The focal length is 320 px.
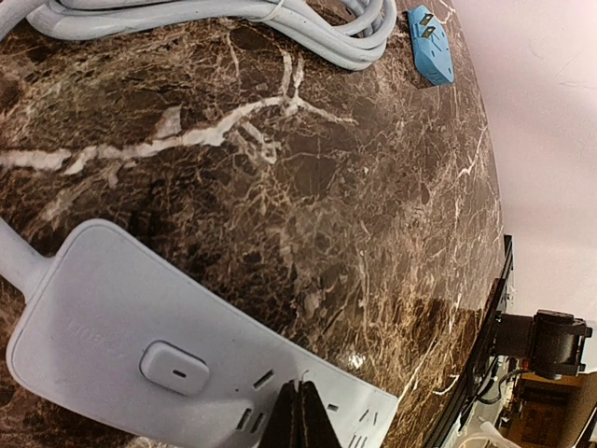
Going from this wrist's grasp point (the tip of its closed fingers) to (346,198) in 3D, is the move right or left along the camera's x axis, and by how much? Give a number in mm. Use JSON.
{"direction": "right", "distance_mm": 26}

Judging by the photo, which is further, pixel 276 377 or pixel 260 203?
pixel 260 203

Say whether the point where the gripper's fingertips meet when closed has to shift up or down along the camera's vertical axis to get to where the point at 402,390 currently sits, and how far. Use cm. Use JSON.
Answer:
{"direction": "down", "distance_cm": 7.1}

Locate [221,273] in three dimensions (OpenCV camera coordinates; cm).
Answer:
(-2.5, 1.7, 11.1)

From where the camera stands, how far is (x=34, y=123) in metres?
0.068

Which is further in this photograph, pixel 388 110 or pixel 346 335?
pixel 388 110

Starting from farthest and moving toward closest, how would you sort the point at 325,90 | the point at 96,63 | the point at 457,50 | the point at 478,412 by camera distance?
the point at 478,412 > the point at 457,50 > the point at 325,90 > the point at 96,63

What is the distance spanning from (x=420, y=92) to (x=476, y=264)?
21.4 cm

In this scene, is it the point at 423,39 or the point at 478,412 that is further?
the point at 478,412

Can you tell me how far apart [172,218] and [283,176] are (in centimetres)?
5.1

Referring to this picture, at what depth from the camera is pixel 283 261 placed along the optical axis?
0.131m

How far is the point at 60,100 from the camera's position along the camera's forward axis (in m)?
0.072

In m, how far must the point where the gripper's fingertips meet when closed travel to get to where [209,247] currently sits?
0.058

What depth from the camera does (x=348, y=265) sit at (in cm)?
16.0

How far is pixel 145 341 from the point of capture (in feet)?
0.214

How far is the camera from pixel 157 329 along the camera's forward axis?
67 mm

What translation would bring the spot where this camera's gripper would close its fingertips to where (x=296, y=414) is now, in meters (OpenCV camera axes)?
(-0.001, -0.004, -0.018)

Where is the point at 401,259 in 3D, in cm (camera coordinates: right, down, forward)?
(7.2, 2.2, 19.9)

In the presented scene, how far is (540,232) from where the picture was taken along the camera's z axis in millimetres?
479

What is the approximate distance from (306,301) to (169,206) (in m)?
0.074

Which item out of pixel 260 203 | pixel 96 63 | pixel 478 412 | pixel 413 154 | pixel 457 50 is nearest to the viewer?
pixel 96 63

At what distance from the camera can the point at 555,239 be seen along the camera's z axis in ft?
1.519

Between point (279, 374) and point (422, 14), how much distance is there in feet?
0.912

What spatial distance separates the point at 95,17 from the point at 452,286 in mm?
314

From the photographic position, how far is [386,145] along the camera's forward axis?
0.187 metres

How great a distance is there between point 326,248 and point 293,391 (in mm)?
76

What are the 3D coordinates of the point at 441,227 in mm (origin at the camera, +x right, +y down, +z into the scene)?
(126, 2, 247)
